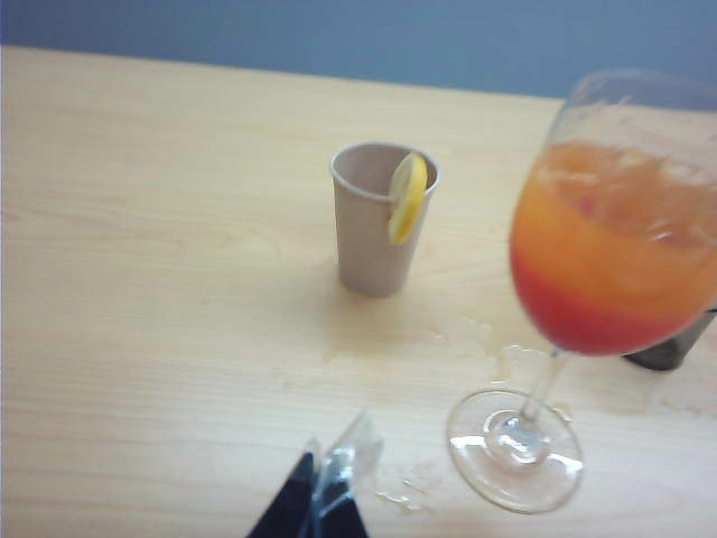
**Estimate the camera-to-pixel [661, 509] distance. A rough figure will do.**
~26 centimetres

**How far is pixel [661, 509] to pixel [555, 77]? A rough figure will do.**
~59 centimetres

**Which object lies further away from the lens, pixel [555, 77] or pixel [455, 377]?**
Pixel [555, 77]

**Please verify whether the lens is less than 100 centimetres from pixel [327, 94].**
Yep

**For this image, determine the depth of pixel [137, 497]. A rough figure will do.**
~25 centimetres

